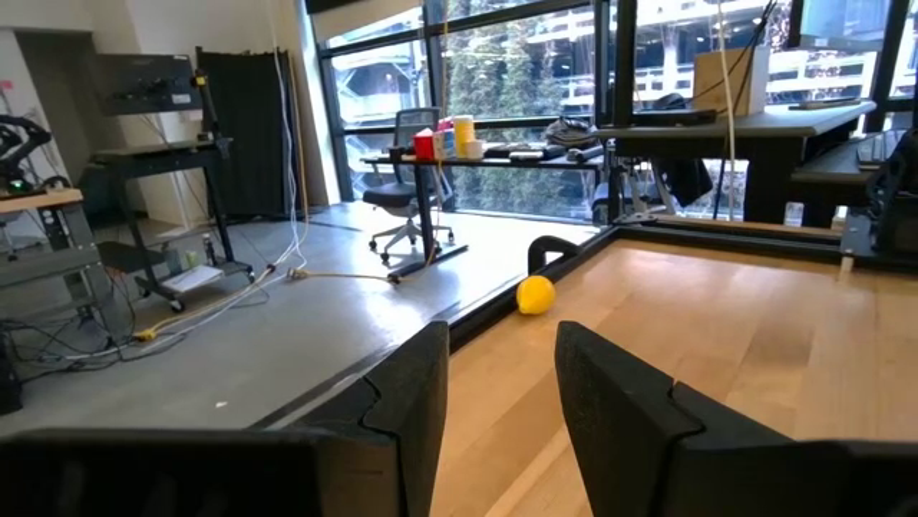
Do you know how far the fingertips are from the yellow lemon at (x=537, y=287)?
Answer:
42.1 centimetres.
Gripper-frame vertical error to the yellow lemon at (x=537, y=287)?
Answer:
14.9 centimetres down.
